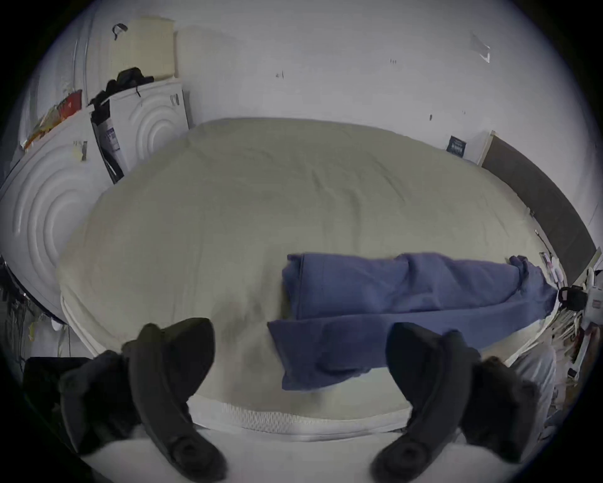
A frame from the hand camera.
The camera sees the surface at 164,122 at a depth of 61 centimetres.
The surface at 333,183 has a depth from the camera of 33 centimetres.
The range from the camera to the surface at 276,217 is 26 centimetres.
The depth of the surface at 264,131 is 58 centimetres.
